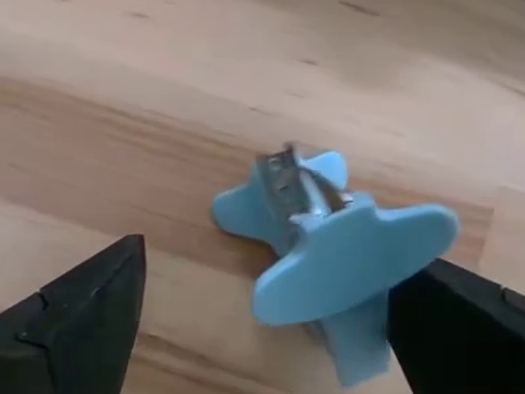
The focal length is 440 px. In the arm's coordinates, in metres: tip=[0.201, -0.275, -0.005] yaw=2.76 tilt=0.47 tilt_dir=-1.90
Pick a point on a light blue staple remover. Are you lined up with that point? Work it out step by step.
Light blue staple remover: at (352, 247)
Going straight down, the gripper lands at: (265, 250)
Gap right in the image ~ 0.013 m
Gap up in the image ~ 0.002 m
Image right, in the arm's axes = (cos(yaw), sin(yaw)) = (cos(2.76), sin(2.76)) = (-0.928, 0.372)
Image up, in the arm's axes = (-sin(yaw), cos(yaw)) = (-0.372, -0.928)
Move = gap right * image right + gap up * image up = 0.013 * (-0.928, 0.372) + 0.002 * (-0.372, -0.928) = (-0.013, 0.003) m
Goal = tip + move = (0.201, -0.275) + (-0.013, 0.003) = (0.188, -0.272) m
Length of the move = sqrt((-0.013)**2 + 0.003**2) = 0.013 m
Lined up (within 0.02 m)? 0.013 < 0.02, so yes
